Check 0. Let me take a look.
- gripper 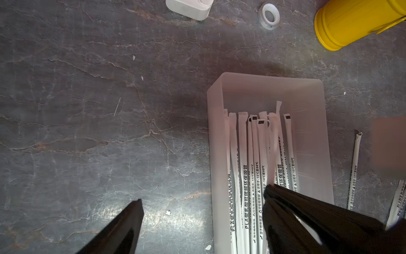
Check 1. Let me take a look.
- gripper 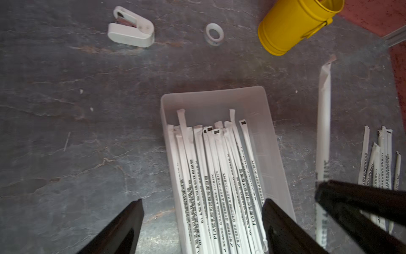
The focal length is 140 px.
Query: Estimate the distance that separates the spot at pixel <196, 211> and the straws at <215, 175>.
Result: They're about 0.06m apart.
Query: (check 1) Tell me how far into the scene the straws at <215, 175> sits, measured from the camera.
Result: 0.24m, roughly.
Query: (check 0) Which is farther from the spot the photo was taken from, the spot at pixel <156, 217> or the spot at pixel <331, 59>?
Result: The spot at pixel <331, 59> sits farther back.
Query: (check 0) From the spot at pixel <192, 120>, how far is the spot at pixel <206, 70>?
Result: My estimate is 0.08m.
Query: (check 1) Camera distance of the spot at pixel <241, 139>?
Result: About 0.28m.
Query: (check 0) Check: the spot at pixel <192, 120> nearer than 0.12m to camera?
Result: no
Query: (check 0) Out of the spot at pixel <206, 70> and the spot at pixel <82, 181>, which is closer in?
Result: The spot at pixel <82, 181> is the nearer one.
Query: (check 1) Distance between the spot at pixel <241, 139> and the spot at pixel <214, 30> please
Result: They're about 0.22m apart.
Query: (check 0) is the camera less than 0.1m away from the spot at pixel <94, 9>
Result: no
